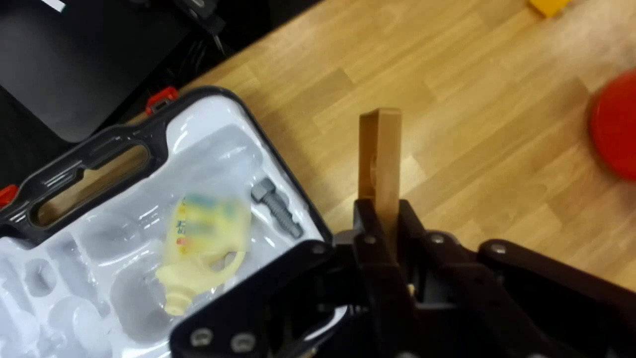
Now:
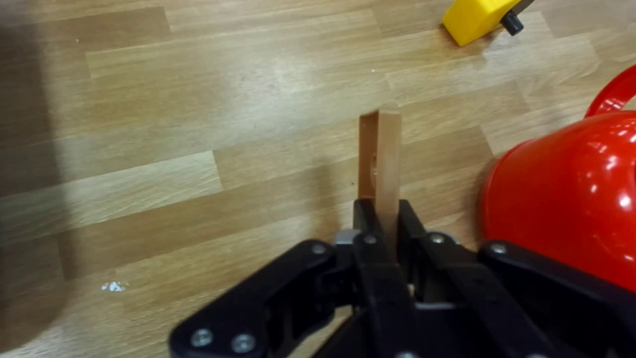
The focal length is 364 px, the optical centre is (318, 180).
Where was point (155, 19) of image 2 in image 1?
[340, 77]
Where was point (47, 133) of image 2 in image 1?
[316, 176]
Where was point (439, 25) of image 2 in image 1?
[527, 4]
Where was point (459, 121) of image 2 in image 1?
[560, 76]
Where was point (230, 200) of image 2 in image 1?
[433, 181]
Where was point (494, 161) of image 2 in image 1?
[594, 96]
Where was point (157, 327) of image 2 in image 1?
hidden
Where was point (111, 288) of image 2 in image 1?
hidden
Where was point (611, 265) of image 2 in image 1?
out of view
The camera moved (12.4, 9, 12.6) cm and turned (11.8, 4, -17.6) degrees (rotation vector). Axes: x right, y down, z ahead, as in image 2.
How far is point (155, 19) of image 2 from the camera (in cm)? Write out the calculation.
Match in image 1: (340, 77)
Lens distortion: small
Without the rotation = (340, 77) rotated by (-11.8, -4, 17.6) degrees = (332, 161)
Parallax in x = 332 - 155 = 177 px
Pixels from centre = 332 - 318 = 14 px
Depth = (focal length * move right - pixels from centre * move ahead) / parallax = (364 * 12.4 - 14 * 12.6) / 177 = (4513.6 - 176.4) / 177 = 4337.2 / 177 = 24.5 cm
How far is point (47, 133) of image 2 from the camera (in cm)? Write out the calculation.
Match in image 1: (316, 176)
Lens distortion: small
Without the rotation = (316, 176) rotated by (-11.8, -4, 17.6) degrees = (280, 246)
Parallax in x = 280 - 47 = 233 px
Pixels from centre = 280 - 318 = -38 px
Depth = (focal length * move right - pixels from centre * move ahead) / parallax = (364 * 12.4 - (-38) * 12.6) / 233 = (4513.6 - (-478.8)) / 233 = 4992.4 / 233 = 21.4 cm
